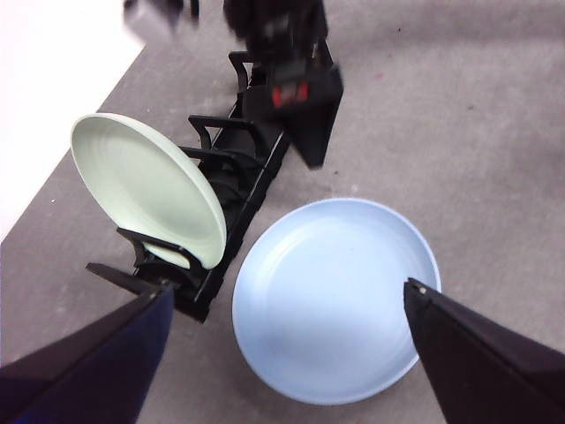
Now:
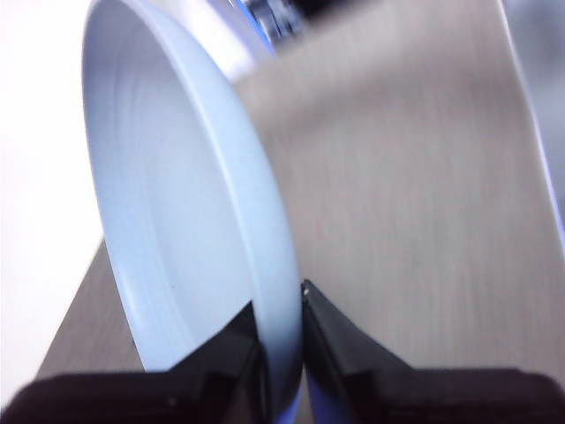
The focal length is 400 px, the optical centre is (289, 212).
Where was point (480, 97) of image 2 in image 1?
out of view
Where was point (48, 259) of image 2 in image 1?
[92, 49]
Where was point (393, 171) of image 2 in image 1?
[469, 44]
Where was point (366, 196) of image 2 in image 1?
[435, 61]
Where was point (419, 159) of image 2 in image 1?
[499, 38]
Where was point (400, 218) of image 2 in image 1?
[463, 86]
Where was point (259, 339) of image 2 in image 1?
on the gripper
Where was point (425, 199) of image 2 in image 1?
[493, 74]
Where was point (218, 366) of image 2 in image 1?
on the gripper
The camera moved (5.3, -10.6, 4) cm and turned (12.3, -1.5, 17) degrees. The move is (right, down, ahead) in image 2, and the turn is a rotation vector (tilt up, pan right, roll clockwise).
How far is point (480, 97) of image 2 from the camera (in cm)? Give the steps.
Match in image 1: out of view, so can't triangulate
Estimated depth ≈ 46.8 cm
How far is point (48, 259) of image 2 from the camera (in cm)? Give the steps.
Match in image 1: (92, 49)
Lens distortion: small
Without the rotation = (92, 49) rotated by (-12.3, 1.5, -17) degrees = (89, 201)
Parallax in y = 201 − 259 = -58 px
Pixels from centre = 201 − 212 = -11 px
Depth = (focal length × move down − pixels from centre × move ahead) ÷ parallax = (400 × (-10.6) − (-11) × 4) ÷ (-58) = (-4240 − (-44)) ÷ (-58) = -4196 ÷ (-58) = 72.3 cm
